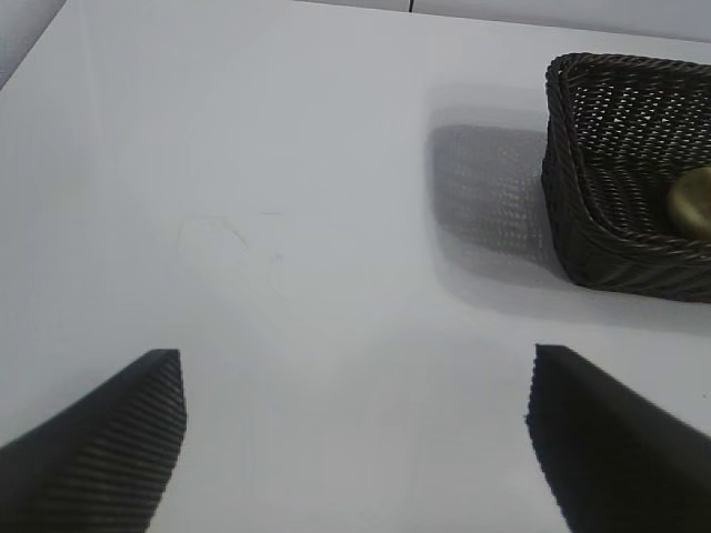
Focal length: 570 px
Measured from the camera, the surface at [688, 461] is seventy-seven millimetres away.
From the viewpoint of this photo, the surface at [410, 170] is five hundred nine millimetres away.
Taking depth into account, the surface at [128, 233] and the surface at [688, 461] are four hundred twenty-two millimetres apart.
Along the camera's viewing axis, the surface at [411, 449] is three hundred fifty-three millimetres out.
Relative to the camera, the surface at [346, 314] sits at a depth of four hundred nine millimetres.
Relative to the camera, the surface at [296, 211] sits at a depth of four hundred sixty-six millimetres.
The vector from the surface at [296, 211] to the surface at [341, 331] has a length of one hundred seventeen millimetres.
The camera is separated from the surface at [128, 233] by four hundred thirty-five millimetres.
